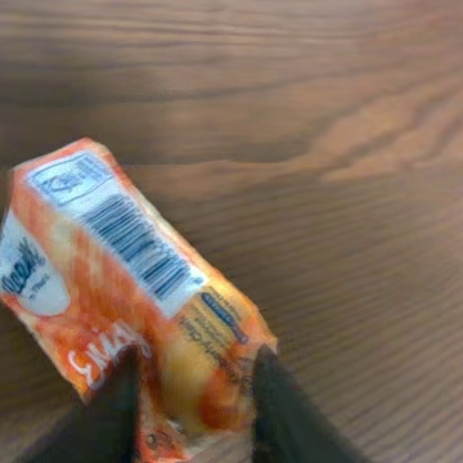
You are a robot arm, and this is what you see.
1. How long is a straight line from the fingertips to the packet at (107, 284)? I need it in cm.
3.0 cm
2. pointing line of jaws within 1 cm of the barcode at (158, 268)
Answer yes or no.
no
